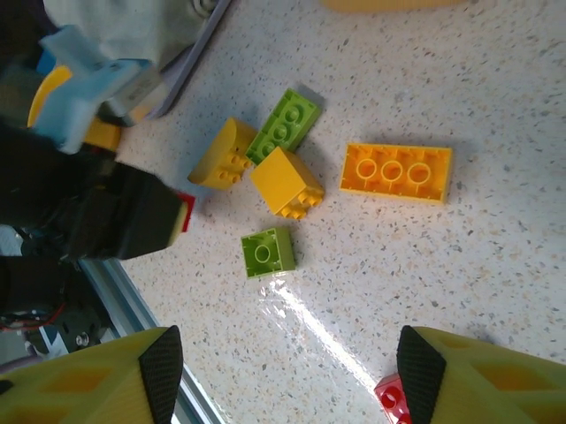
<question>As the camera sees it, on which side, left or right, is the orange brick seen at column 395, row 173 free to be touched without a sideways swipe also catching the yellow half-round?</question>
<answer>right</answer>
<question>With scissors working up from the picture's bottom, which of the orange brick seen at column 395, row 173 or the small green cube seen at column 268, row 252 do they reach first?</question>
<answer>the small green cube</answer>
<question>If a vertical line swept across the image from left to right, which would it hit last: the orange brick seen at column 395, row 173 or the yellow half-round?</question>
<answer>the orange brick</answer>
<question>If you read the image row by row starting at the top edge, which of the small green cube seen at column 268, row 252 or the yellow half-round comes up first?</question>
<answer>the yellow half-round</answer>
